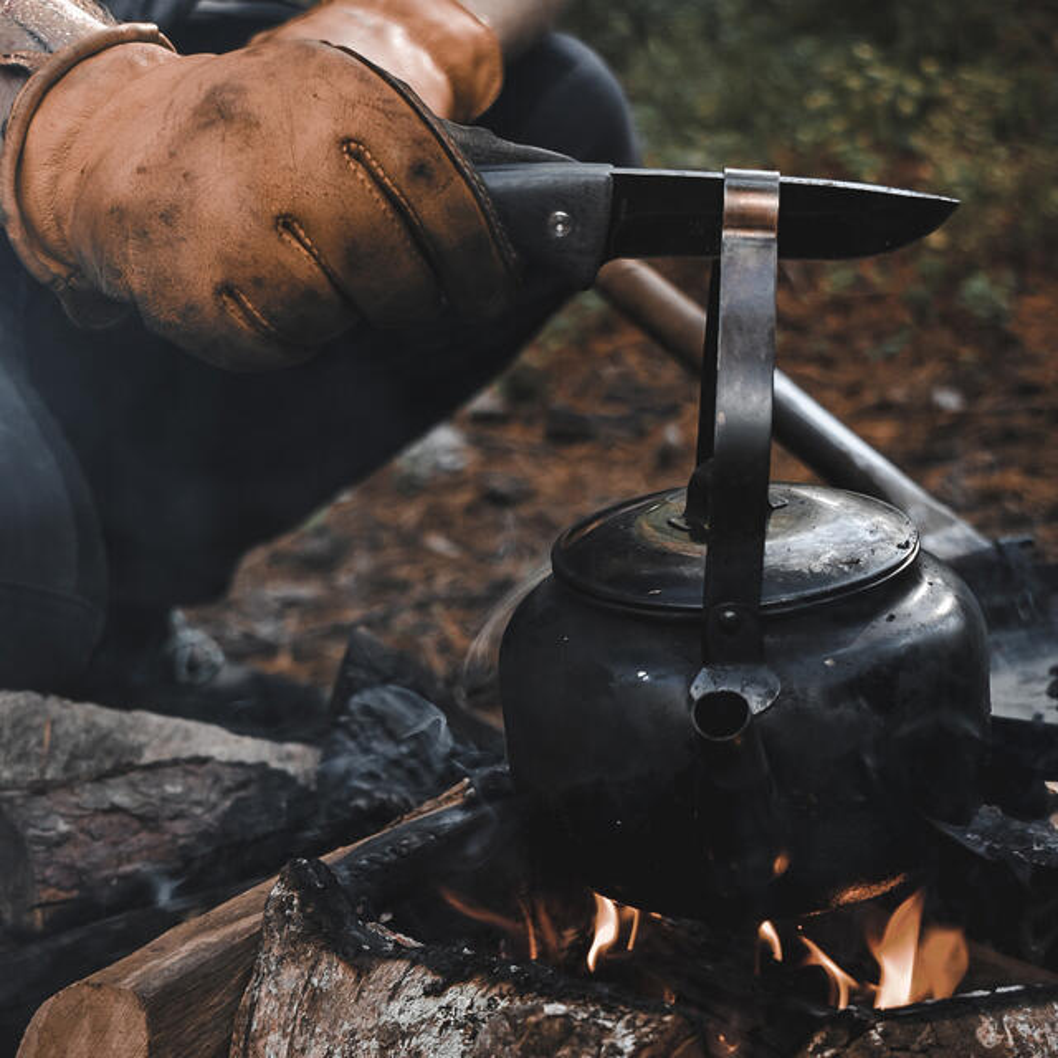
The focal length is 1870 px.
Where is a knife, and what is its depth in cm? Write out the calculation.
Pixel: (690, 215)
Edge pixels: (498, 212), (944, 219)
Size in pixels = √((944 - 498)² + (219 - 212)²) = 446 px
Physical size ≈ 13.1 cm
Distance from the camera = focal length × physical size / size in pixels = 1870 × 13.1 / 446 = 54.9 cm
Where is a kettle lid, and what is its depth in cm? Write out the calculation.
Pixel: (792, 551)
Edge pixels: (551, 561), (918, 538)
Size in pixels = √((918 - 551)² + (561 - 538)²) = 368 px
Physical size ≈ 10.9 cm
Distance from the camera = focal length × physical size / size in pixels = 1870 × 10.9 / 368 = 55.4 cm
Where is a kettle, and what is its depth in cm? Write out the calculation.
Pixel: (744, 660)
Edge pixels: (744, 171), (744, 905)
Size in pixels = 905 - 171 = 734 px
Physical size ≈ 21.0 cm
Distance from the camera = focal length × physical size / size in pixels = 1870 × 21.0 / 734 = 53.5 cm
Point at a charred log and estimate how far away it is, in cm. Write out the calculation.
Pixel: (207, 962)
Edge pixels: (22, 1055), (475, 800)
Size in pixels = √((475 - 22)² + (1055 - 800)²) = 520 px
Physical size ≈ 15.8 cm
Distance from the camera = focal length × physical size / size in pixels = 1870 × 15.8 / 520 = 56.8 cm
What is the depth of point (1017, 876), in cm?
57.3
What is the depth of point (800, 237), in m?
0.56
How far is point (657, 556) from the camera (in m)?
0.55
